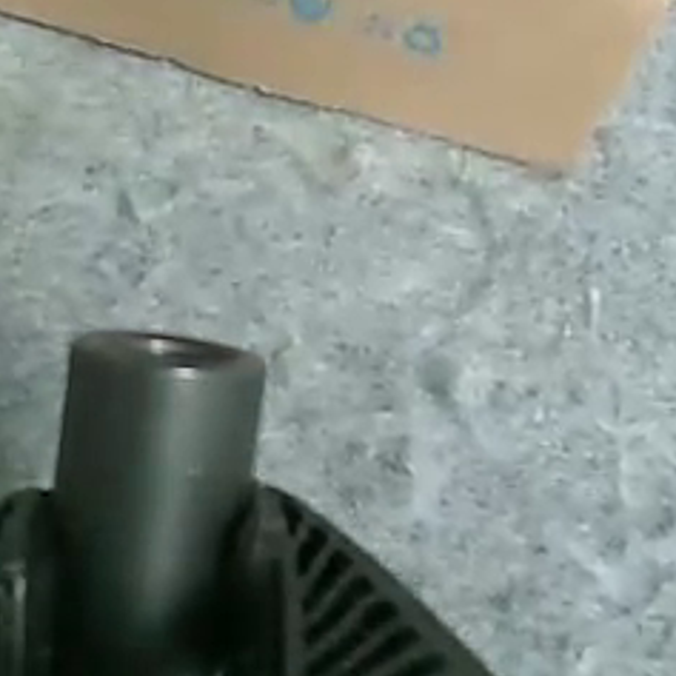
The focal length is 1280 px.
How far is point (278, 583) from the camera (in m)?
0.117
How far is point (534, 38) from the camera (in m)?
0.235
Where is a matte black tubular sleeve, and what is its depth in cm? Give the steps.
Location: (164, 412)
Endpoints: (54, 528), (226, 553)
Size in pixels = sqrt((226 - 54)^2 + (553 - 528)^2) = 174 px
True size ≈ 1.7 cm
Distance = focal length * true size / size in pixels = 1280 * 1.7 / 174 = 12.5 cm
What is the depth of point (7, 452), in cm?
21.2
